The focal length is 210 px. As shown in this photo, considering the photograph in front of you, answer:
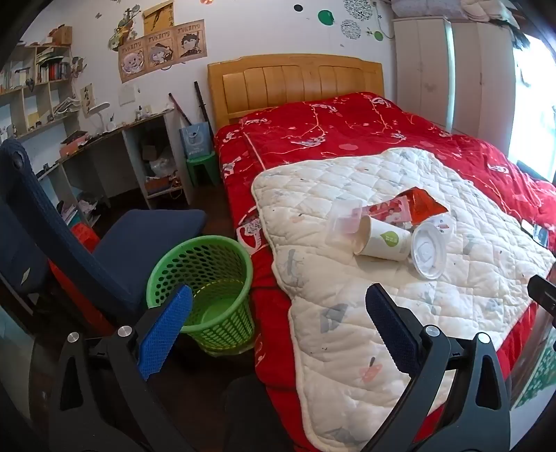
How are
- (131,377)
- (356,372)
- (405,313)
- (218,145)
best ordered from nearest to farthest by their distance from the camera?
(131,377)
(405,313)
(356,372)
(218,145)

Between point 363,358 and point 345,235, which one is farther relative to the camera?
point 345,235

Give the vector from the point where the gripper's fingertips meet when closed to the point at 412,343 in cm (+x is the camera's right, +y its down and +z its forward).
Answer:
(4.8, 0.8, -7.2)

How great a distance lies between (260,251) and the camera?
0.478m

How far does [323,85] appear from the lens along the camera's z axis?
1.655 metres

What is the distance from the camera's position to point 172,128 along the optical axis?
1.369 metres

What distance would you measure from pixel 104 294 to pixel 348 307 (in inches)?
19.25

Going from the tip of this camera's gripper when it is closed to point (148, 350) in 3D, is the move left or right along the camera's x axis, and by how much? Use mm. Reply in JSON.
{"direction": "left", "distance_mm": 50}

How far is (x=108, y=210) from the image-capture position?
5.627 feet

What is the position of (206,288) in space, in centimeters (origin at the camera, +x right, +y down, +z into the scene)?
(-22.7, 19.9, 62.2)

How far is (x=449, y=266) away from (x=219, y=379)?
30.85 inches

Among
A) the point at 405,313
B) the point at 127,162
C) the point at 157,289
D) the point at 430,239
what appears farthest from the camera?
the point at 127,162

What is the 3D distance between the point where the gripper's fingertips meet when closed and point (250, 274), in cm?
31.5

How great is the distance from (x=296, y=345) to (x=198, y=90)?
1.964m

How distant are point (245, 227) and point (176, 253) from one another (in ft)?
0.665

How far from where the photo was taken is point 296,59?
1490mm

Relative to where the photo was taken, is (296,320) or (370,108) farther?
(370,108)

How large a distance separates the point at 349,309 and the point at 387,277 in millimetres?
82

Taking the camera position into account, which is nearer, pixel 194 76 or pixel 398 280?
pixel 398 280

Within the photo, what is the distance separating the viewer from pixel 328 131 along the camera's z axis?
110.1cm

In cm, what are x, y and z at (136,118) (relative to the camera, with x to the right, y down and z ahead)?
(-129.5, -96.3, 144.0)

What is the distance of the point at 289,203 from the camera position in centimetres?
47.9

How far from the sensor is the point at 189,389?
22.28 inches

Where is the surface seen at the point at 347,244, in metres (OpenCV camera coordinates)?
(0.115, 0.034, 0.352)

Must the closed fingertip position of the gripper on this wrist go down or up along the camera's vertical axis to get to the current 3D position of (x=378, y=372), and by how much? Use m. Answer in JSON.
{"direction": "down", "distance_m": 0.133}

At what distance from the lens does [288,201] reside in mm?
490

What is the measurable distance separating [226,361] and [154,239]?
0.514 meters
